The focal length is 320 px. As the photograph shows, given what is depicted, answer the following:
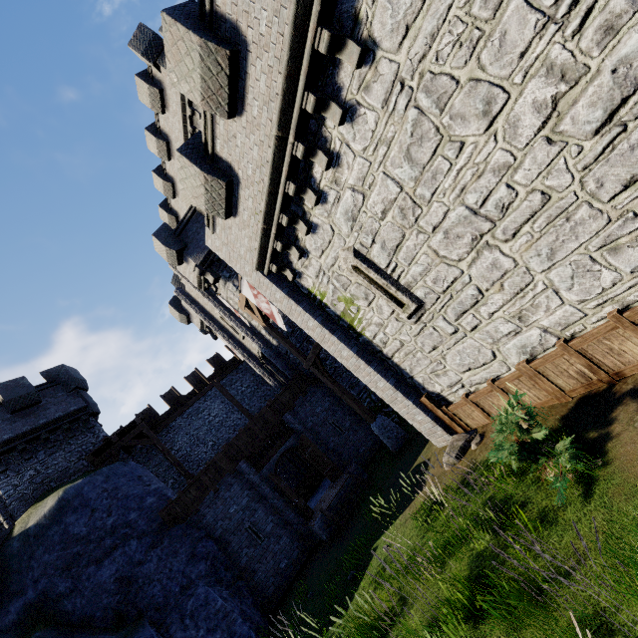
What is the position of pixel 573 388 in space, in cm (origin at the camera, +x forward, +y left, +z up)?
(649, -518, -141)

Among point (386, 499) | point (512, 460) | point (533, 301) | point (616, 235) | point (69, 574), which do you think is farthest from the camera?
point (69, 574)

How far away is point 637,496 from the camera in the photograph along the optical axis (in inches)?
162

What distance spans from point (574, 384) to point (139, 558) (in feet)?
48.7

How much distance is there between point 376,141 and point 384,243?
220 centimetres

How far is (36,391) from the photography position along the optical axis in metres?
17.7

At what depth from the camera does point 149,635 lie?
9.85 metres

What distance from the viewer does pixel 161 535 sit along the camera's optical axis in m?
12.5

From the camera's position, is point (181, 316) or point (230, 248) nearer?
point (230, 248)

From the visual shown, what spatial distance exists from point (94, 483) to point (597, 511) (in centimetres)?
1700

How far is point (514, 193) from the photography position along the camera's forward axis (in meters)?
5.41

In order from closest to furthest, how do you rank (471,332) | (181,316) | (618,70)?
(618,70)
(471,332)
(181,316)

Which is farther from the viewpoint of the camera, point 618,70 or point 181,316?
point 181,316

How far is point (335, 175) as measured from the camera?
7.41 meters

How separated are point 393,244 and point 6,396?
21.1 m

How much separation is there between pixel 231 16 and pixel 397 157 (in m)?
4.24

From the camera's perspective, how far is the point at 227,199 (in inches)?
368

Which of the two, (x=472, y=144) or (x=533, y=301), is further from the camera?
(x=533, y=301)

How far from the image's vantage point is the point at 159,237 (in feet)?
60.5

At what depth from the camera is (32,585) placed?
11.3 metres

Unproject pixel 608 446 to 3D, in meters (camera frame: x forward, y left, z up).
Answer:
(5.05, -4.58, -2.01)

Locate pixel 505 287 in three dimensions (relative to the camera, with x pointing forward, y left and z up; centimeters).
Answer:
(640, -375, 63)

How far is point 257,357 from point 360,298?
14.0 meters
